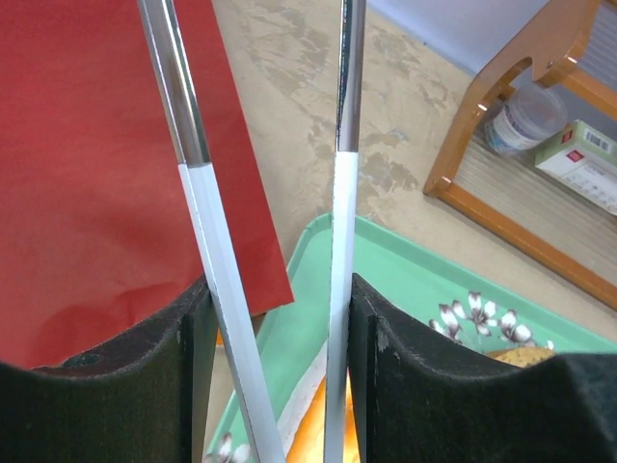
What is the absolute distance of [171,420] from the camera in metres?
0.080

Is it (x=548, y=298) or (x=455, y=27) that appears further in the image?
(x=455, y=27)

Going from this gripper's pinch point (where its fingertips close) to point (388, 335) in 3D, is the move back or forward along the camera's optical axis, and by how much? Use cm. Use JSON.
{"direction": "back", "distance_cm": 6.0}

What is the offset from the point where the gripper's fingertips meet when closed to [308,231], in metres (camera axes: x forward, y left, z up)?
(0.229, -0.010, 0.017)

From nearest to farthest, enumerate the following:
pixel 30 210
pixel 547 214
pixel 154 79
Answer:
pixel 30 210, pixel 154 79, pixel 547 214

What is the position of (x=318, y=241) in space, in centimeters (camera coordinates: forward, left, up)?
(38.6, -0.9, -0.9)

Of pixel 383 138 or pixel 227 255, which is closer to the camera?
pixel 227 255

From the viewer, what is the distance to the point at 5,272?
0.822 ft

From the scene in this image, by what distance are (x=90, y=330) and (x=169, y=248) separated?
0.231 ft

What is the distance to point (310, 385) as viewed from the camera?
31.4cm

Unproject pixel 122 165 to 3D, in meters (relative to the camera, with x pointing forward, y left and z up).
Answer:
(0.291, 0.133, 0.047)

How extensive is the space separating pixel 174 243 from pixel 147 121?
0.333 ft

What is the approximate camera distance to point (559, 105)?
0.430 metres

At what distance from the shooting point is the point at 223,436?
12.19 inches

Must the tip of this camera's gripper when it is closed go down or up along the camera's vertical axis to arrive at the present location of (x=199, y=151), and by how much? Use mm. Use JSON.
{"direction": "up", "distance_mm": 39}

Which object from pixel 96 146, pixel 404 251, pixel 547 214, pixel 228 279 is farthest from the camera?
pixel 547 214

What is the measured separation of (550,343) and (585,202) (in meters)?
0.181

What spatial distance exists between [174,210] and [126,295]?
66 mm

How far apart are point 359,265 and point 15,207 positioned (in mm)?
276

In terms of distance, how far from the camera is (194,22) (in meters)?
0.345

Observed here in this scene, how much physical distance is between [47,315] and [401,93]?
0.412 m

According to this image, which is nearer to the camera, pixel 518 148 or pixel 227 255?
pixel 227 255

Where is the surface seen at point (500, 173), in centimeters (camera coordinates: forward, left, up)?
(46.5, -20.9, 6.3)

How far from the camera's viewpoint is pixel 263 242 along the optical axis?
300 millimetres

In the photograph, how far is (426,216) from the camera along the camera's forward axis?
1.425ft

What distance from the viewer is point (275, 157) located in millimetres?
407

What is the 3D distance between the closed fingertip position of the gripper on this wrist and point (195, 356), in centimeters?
5.3
